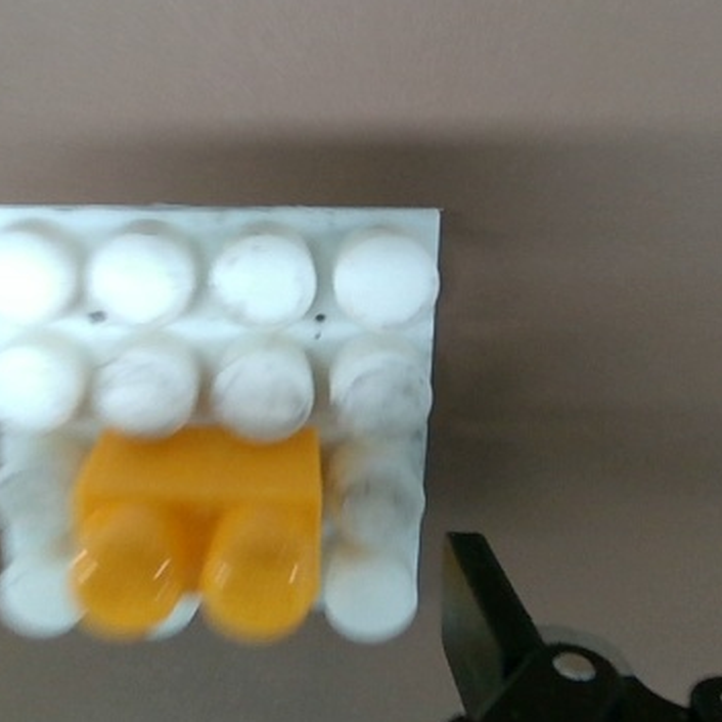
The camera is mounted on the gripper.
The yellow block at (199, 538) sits 1 in from the gripper's fingertips.
